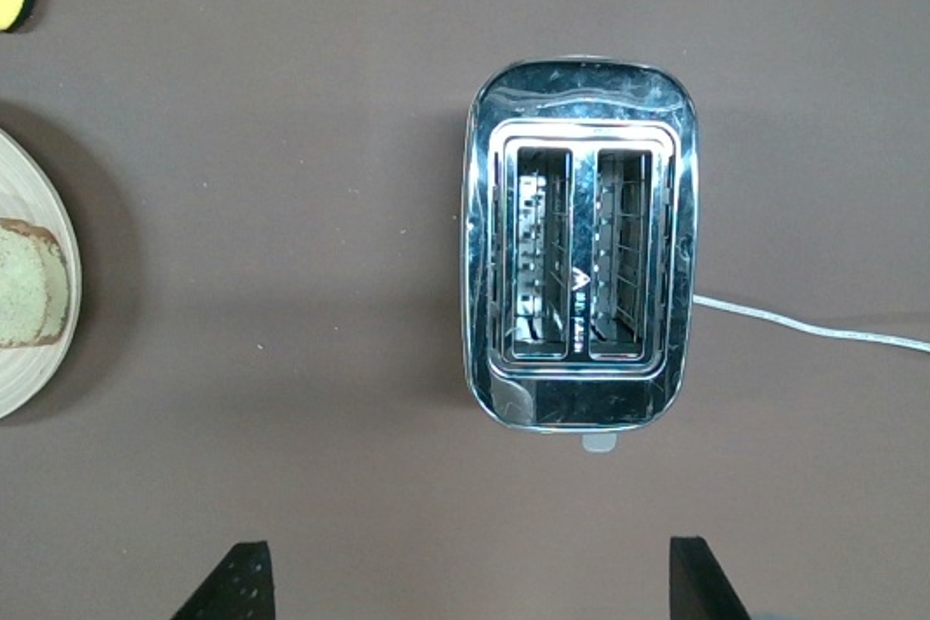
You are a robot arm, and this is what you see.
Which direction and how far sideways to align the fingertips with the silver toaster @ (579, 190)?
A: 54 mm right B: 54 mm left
A
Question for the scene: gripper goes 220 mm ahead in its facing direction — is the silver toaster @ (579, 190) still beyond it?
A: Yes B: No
A
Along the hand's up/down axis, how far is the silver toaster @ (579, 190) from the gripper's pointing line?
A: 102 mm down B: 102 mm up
B
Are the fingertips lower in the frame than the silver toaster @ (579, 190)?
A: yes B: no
A
